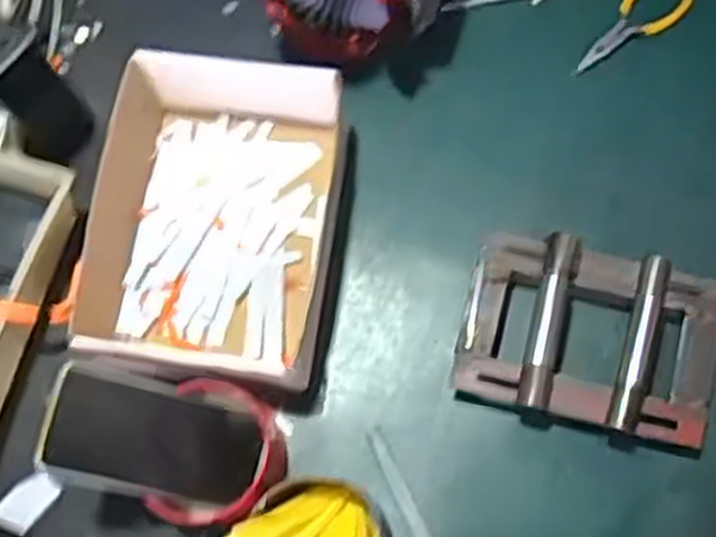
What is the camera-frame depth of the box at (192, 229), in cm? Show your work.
Edge pixels: (248, 60), (190, 373)
Actual size parallel to the image plane: about 25.3 cm
Apparent size = sqrt((248 - 190)^2 + (373 - 60)^2) = 318 px
Focal length: about 910 px
Depth = focal length * actual size / apparent size = 910 * 25.3 / 318 = 72.4 cm
